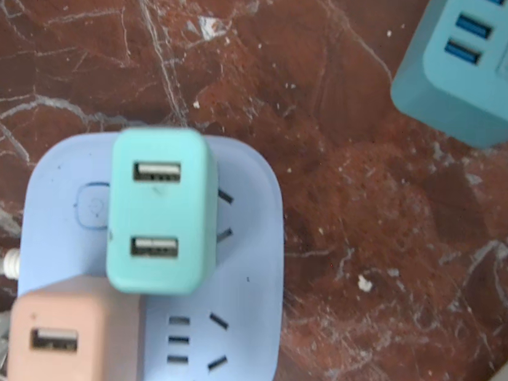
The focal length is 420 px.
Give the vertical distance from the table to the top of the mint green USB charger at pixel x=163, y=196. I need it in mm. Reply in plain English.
Its top is 76 mm up.
